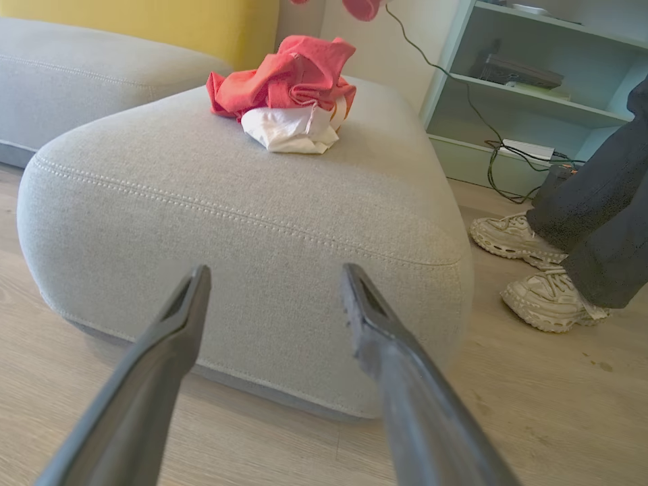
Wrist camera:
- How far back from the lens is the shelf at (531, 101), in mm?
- Its depth is about 1464 millimetres.
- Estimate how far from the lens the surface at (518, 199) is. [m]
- 1.562 metres from the camera.
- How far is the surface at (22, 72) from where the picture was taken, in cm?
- About 65.6 centimetres.
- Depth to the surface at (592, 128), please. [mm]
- Estimated at 1527 millimetres.
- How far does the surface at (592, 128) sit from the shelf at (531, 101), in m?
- Roughly 0.320 metres in a straight line.
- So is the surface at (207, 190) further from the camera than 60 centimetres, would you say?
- no
